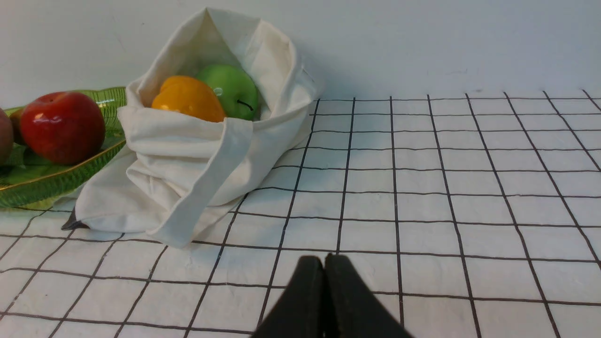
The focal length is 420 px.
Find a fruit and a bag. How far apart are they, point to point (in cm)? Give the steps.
Fruit: at (188, 99), depth: about 39.5 cm
Bag: at (188, 160), depth: about 37.7 cm
Gap in the image plane: about 5.7 cm
Depth gap = 39.5 - 37.7 = 1.8 cm
Straight-line distance = sqrt(gap in the image plane^2 + depth gap^2) = sqrt(5.7^2 + 1.8^2) = 6.0 cm
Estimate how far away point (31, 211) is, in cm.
40.0
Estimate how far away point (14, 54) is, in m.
0.58
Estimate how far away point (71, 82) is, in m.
0.60
